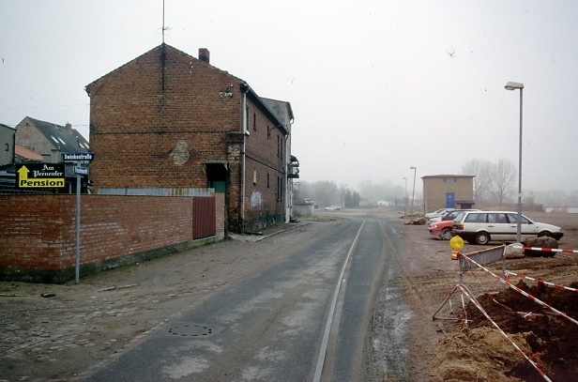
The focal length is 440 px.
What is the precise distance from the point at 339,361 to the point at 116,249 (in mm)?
8642

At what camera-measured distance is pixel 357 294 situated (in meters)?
8.91

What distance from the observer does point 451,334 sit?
19.6 ft

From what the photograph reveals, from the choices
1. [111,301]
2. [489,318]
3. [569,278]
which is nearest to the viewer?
[489,318]

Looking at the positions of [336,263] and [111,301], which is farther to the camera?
[336,263]

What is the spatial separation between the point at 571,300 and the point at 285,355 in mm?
4462

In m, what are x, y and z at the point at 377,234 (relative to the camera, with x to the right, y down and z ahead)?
(5.46, 2.66, 26.91)

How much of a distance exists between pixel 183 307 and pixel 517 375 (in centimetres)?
526

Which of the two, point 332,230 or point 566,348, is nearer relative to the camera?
point 566,348

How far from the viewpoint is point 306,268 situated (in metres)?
12.3

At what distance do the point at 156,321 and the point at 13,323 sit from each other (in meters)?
2.04

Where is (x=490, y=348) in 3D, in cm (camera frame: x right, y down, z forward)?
(236, 185, 512)

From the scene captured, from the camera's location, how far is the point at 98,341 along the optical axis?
18.9 feet

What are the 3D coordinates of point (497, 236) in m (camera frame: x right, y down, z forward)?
(9.52, 2.10, 19.92)

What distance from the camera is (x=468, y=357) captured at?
16.3ft

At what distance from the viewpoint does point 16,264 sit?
947 centimetres

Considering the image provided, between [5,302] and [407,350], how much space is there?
22.2ft

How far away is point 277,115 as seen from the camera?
40219 millimetres

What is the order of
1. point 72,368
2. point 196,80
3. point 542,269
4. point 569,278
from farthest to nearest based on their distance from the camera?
point 196,80 → point 542,269 → point 569,278 → point 72,368

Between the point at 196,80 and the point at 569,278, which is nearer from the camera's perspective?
the point at 569,278

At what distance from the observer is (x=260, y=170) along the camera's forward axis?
27.6 metres

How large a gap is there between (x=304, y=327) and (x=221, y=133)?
17.5 m

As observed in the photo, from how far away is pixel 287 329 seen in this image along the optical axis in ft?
20.9
